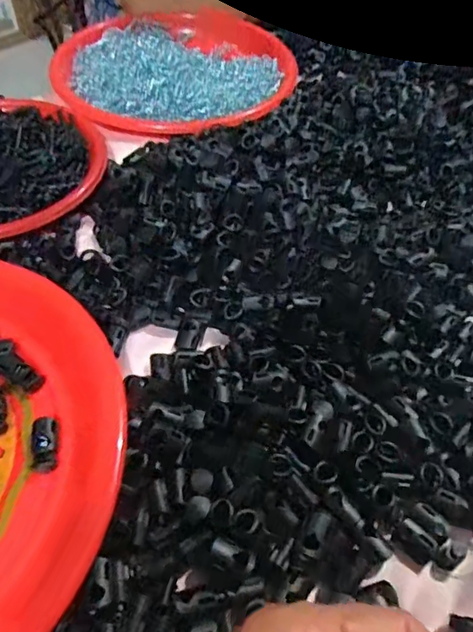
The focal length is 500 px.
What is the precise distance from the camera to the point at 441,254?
12.93 inches

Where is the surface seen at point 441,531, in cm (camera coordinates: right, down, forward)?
(9.7, 10.2, 24.0)

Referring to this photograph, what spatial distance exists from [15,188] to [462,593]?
356 mm

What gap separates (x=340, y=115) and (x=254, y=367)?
0.788 ft

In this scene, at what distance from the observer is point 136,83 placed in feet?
1.455

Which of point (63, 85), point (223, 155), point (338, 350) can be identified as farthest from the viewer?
point (63, 85)

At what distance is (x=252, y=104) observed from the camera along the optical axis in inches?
17.51

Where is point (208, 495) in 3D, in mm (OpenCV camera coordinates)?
(-13, 84, 237)

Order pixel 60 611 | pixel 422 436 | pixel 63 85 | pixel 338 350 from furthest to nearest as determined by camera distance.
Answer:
1. pixel 63 85
2. pixel 338 350
3. pixel 422 436
4. pixel 60 611

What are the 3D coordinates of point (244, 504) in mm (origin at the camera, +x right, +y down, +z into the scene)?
(4, 88, 236)

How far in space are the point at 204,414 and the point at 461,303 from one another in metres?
0.180

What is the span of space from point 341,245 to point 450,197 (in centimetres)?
11.7

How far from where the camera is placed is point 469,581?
0.755ft

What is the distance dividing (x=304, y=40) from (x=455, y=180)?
0.257 meters

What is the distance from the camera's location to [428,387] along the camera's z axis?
285 millimetres

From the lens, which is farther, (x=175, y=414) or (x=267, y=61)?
(x=267, y=61)

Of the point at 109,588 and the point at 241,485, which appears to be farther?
the point at 241,485

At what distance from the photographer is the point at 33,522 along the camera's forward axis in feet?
0.789

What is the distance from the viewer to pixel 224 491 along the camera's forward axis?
0.239 metres

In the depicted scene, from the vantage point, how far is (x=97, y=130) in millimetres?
415

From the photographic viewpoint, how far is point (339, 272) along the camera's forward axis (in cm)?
31.8

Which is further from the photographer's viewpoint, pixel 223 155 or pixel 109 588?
pixel 223 155

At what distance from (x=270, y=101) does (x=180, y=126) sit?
8.9 centimetres
